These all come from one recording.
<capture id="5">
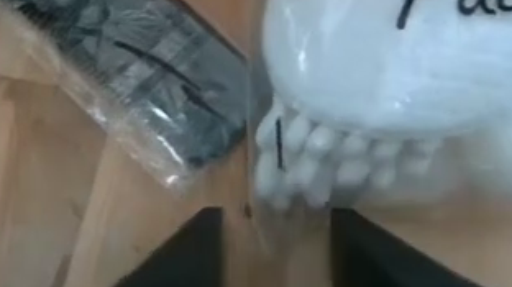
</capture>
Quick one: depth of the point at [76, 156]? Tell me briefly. About 11.2cm.
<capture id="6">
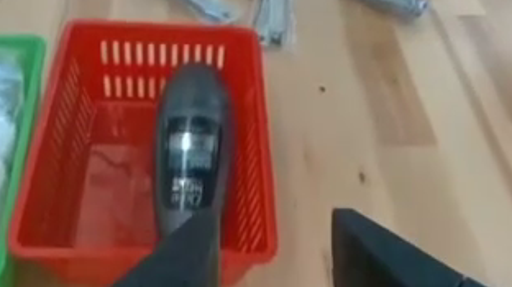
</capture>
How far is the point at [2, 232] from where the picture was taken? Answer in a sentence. The depth is 22.2cm.
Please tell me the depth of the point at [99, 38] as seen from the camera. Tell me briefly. Somewhere near 31.3cm.
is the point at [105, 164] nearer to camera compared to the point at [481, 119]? yes
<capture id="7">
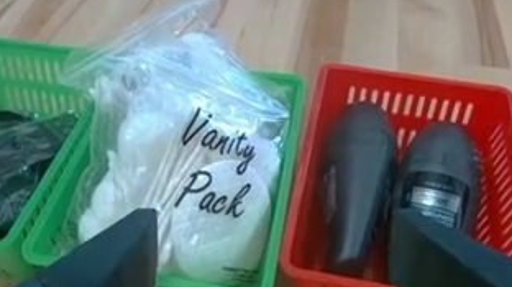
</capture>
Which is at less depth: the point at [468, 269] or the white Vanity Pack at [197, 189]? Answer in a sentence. That's the point at [468, 269].
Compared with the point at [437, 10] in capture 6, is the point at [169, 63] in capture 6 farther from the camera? no
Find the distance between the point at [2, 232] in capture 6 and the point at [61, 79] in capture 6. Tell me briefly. Approximately 9.3cm.
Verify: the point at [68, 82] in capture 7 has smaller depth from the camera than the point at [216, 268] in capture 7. no
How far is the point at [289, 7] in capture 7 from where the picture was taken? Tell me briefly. 48.8cm, roughly.
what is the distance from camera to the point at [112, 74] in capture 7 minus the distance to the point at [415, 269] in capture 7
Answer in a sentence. The point at [112, 74] in capture 7 sits 19.0cm further back.
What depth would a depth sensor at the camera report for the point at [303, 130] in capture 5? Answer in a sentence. Its depth is about 9.7cm.
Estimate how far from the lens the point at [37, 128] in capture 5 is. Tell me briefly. 11.3cm.
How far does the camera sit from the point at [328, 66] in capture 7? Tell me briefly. Approximately 32.9cm.
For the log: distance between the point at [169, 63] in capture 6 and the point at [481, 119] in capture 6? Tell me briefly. Around 21.5cm, point to point.
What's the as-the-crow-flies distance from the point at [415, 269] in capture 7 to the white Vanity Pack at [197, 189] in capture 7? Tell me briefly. Approximately 15.0cm.
